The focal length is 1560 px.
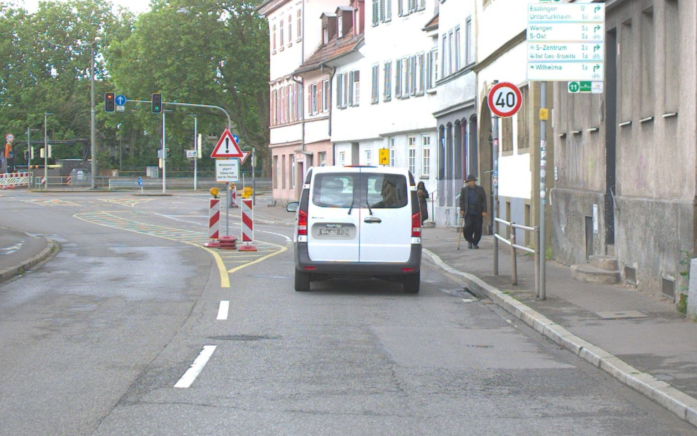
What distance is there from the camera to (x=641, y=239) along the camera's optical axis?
21.9m

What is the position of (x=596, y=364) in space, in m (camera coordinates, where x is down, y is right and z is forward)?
(1.34, 2.29, 14.42)

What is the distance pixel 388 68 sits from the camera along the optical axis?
65364 mm

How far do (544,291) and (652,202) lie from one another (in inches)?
99.8

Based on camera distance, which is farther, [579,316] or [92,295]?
[92,295]

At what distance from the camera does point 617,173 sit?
23.9 metres

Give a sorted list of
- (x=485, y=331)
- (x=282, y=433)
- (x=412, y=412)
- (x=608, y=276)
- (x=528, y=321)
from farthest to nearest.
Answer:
1. (x=608, y=276)
2. (x=528, y=321)
3. (x=485, y=331)
4. (x=412, y=412)
5. (x=282, y=433)

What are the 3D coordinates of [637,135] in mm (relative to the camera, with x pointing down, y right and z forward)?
(-1163, 4110, 22154)

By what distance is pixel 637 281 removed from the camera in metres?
22.2

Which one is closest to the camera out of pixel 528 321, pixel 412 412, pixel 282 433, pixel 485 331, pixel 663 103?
pixel 282 433

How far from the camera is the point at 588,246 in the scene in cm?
2650

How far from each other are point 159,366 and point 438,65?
4552 cm

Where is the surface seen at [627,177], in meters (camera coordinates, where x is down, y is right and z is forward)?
(-0.59, 4.10, 22.90)

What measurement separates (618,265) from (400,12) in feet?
138

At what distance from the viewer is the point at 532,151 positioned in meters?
34.5

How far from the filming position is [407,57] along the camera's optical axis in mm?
62351

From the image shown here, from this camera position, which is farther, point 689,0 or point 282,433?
point 689,0

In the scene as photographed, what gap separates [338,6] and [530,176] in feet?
147

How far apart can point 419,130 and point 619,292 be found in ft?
128

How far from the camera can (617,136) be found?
2388 cm

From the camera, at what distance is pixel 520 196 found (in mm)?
36508

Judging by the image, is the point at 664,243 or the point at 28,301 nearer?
the point at 664,243

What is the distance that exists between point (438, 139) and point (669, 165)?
3952 cm
